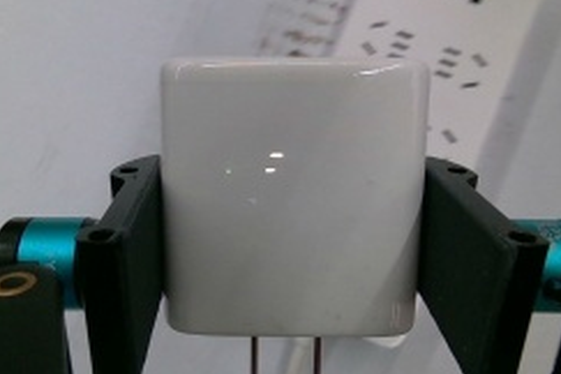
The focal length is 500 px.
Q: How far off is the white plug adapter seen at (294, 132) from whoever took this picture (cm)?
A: 9.0 cm.
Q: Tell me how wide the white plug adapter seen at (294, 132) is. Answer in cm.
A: 4.8 cm.
